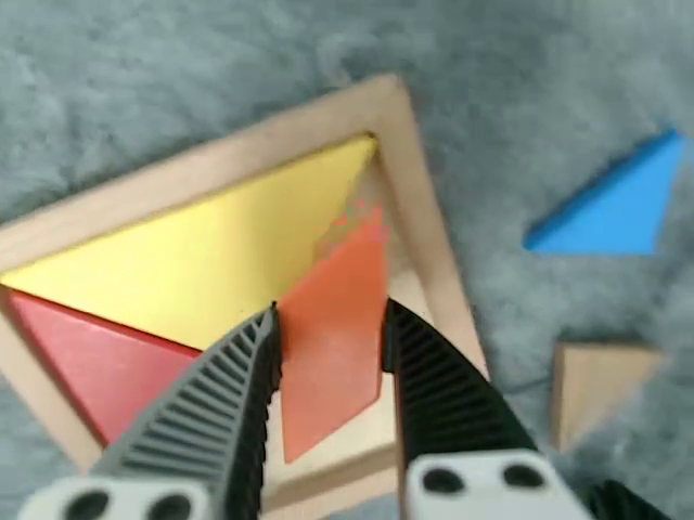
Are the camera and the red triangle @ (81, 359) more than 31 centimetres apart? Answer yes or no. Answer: No.
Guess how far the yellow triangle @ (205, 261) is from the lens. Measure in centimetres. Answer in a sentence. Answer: Along the camera's viewing axis, the yellow triangle @ (205, 261) is 12.3 centimetres out.
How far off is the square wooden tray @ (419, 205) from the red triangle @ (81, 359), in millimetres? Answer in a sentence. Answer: The actual distance between the red triangle @ (81, 359) and the square wooden tray @ (419, 205) is close to 97 millimetres.
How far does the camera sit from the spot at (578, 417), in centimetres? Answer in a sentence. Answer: The spot at (578, 417) lies at roughly 15.6 centimetres from the camera.
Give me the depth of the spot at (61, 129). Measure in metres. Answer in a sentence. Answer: In camera coordinates, the spot at (61, 129) has a depth of 0.118 metres.
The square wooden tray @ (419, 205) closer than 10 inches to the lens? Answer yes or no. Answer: Yes.
